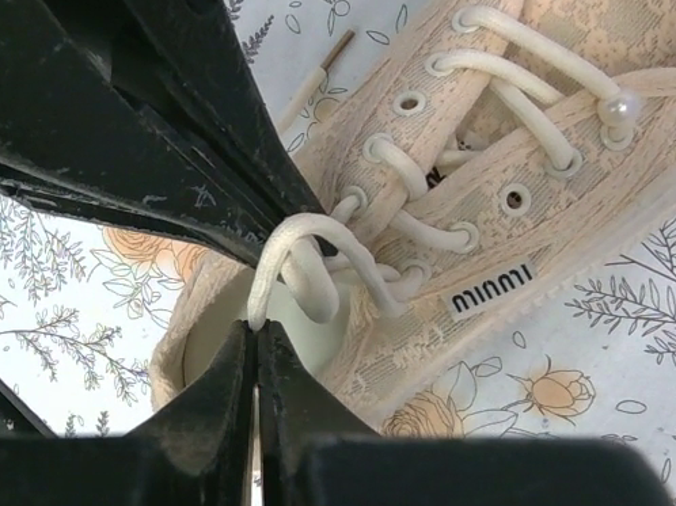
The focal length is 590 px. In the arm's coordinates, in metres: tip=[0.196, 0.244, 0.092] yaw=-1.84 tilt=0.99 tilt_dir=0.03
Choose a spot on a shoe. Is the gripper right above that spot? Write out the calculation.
Shoe: at (621, 84)
Going straight down, the gripper lands at: (352, 318)
Offset right in the image ≈ 0.087 m
Offset up in the image ≈ 0.062 m
Image right, in the arm's axes = (cos(yaw), sin(yaw)) = (cos(-1.84), sin(-1.84)) = (-0.266, -0.964)
Image up, in the arm's axes = (-sin(yaw), cos(yaw)) = (0.964, -0.266)
Move = offset right × image right + offset up × image up = 0.087 × (-0.266, -0.964) + 0.062 × (0.964, -0.266) = (0.037, -0.100) m
Goal = tip + move = (0.196, 0.244) + (0.037, -0.100) = (0.233, 0.144) m
Length of the move = √(0.037² + (-0.100)²) = 0.107 m
Lined up (within 0.02 m)? 0.107 ≥ 0.02, so no
